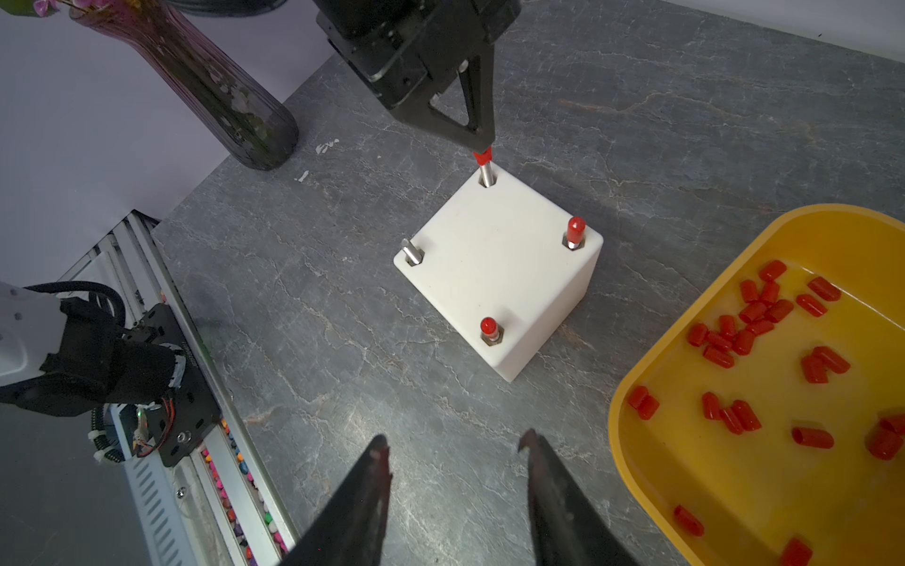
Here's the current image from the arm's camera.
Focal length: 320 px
Up or down relative to the camera picture to get the arm pointing at the yellow tray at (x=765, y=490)? Reply in plain English.
=> Direction: down.
How much more forward travel do the fingers need to be level with the white box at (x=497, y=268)? Reply in plain English.
=> The white box is 5.3 inches ahead.
Is the white box positioned to the left or right of the gripper in this frame? Reply in plain English.
=> For the white box, it's right.
How far must you still advance to be level with the yellow tray? Reply in plain English.
=> About 3.0 inches along the axis.
so is the yellow tray left of the tool tip or what
Write 1 for yes and 0 for no.
=> 0
